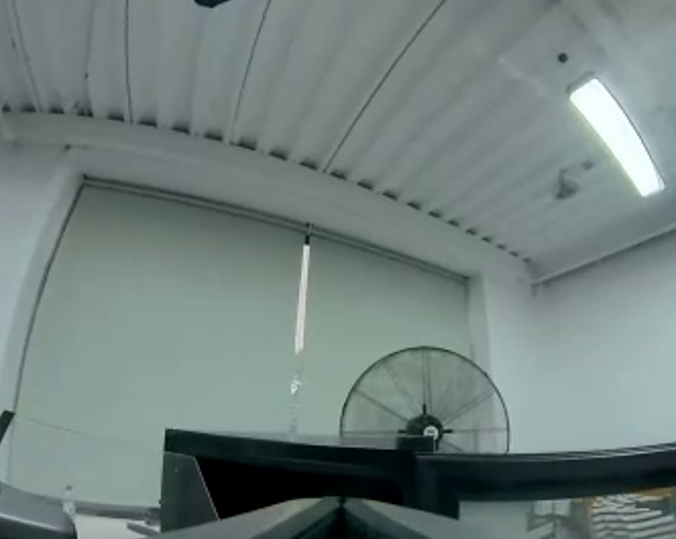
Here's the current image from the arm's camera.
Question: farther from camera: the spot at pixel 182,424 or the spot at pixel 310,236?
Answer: the spot at pixel 310,236

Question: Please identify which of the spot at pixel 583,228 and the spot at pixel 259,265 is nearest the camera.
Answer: the spot at pixel 259,265

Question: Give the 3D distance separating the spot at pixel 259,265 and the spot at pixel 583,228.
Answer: about 293 centimetres

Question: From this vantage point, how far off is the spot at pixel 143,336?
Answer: about 168 centimetres

